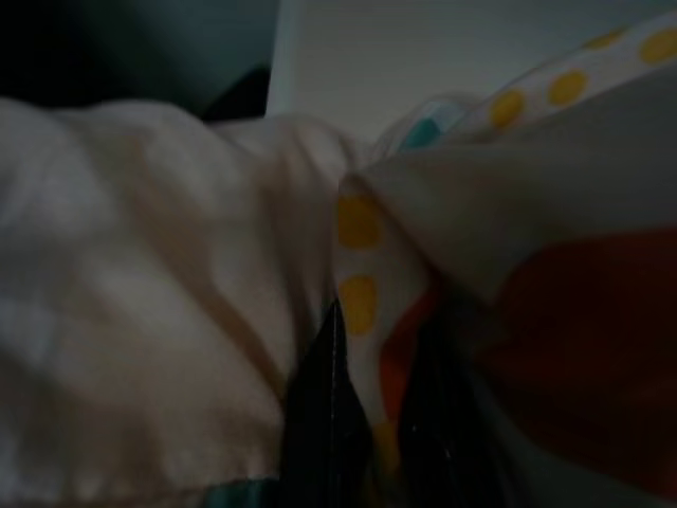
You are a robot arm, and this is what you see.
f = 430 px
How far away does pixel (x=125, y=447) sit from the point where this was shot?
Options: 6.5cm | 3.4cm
6.5cm
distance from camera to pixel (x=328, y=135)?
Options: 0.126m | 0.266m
0.126m
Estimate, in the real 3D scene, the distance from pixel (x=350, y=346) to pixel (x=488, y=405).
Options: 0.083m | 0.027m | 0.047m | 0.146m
0.027m
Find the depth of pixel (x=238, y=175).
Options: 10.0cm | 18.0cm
10.0cm
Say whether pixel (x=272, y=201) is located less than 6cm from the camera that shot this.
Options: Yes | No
No
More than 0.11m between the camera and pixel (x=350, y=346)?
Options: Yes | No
No
